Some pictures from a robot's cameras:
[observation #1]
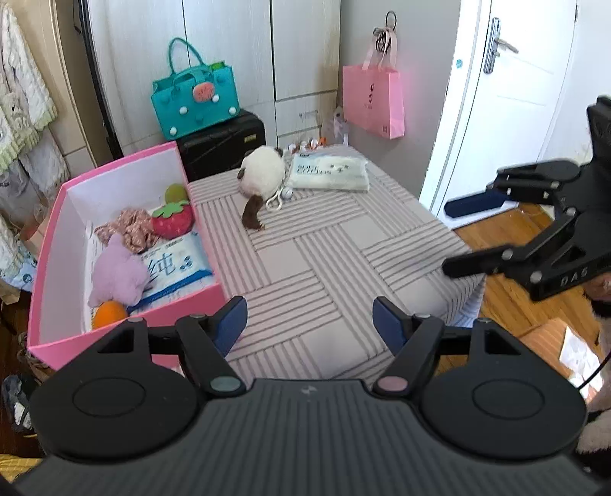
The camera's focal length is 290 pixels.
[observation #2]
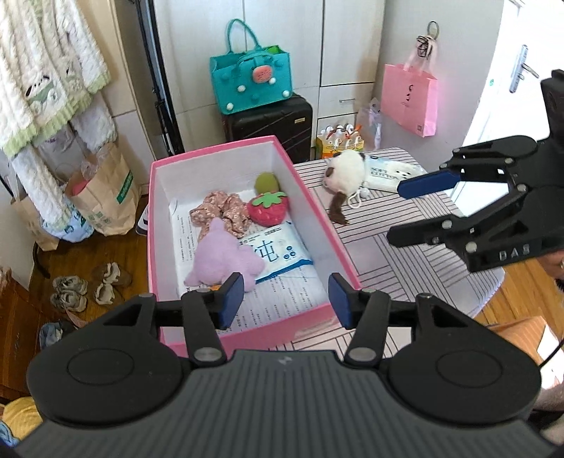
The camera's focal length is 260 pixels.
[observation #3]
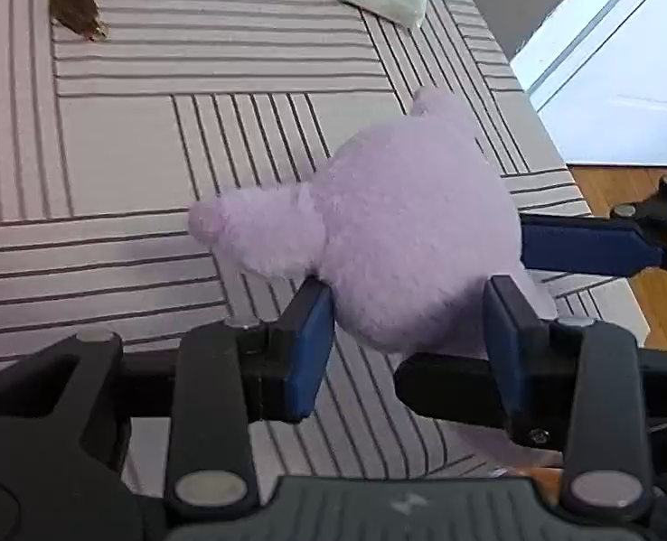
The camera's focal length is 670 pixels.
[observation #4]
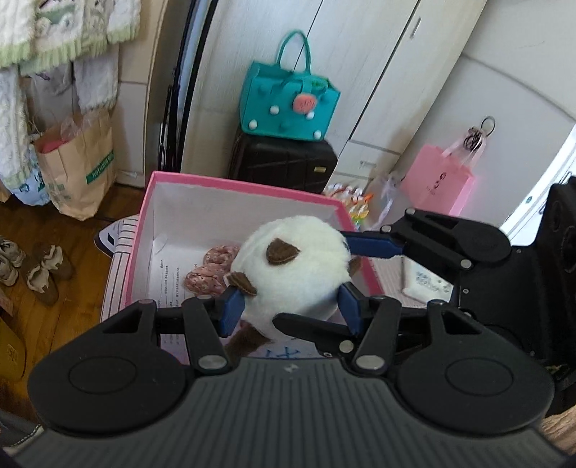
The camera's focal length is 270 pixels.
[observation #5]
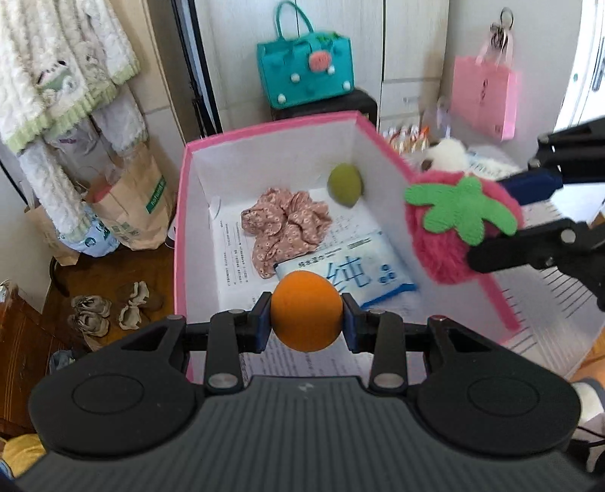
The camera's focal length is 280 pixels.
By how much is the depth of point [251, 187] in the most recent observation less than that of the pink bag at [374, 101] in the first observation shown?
25.1 in
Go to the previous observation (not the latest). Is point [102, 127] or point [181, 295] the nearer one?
point [181, 295]
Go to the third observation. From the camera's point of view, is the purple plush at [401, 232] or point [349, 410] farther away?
point [349, 410]
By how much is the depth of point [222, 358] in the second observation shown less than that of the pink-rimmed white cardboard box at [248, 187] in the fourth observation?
7.9 in
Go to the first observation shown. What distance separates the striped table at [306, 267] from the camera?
about 14.1 in
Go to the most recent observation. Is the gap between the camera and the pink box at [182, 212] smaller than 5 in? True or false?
false
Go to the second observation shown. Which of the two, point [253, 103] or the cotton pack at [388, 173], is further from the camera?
point [253, 103]
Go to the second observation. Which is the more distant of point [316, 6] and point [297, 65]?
point [297, 65]
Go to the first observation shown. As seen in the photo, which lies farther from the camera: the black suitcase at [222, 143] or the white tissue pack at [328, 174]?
the black suitcase
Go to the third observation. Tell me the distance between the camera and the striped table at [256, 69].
about 12.9 in
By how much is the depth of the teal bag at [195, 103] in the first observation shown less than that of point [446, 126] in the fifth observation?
11.0 in
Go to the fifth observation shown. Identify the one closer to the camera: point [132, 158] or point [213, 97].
point [213, 97]
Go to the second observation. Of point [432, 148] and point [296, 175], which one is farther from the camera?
point [432, 148]
